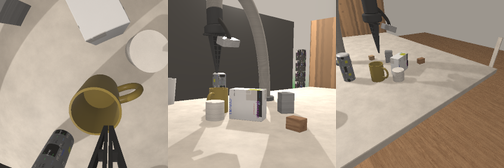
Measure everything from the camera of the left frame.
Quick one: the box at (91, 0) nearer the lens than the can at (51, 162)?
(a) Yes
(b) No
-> a
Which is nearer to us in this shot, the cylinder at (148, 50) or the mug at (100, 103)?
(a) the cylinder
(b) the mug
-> a
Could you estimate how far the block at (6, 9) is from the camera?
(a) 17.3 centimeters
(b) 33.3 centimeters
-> a
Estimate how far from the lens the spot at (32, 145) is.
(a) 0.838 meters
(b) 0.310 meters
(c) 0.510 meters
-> b
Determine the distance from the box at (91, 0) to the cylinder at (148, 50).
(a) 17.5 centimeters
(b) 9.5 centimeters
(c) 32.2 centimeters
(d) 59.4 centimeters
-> b
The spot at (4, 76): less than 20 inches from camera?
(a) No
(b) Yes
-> b
